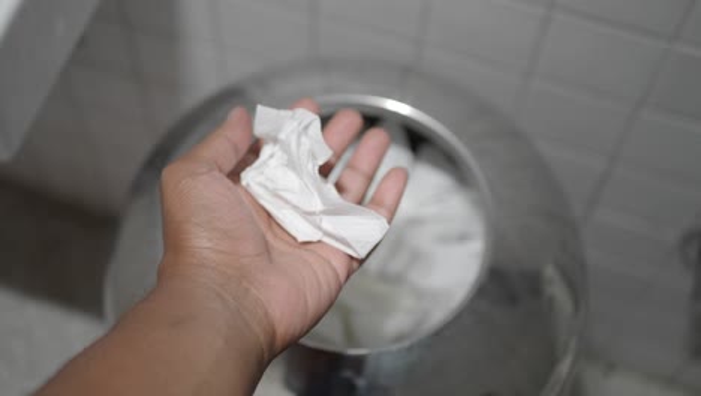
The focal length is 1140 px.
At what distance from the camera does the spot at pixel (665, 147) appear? 78.7 cm
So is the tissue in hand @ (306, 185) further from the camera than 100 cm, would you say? no
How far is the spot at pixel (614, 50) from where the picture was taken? 73.7 cm
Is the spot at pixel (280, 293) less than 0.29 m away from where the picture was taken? no
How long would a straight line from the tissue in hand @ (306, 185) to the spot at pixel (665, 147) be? 26.6 cm
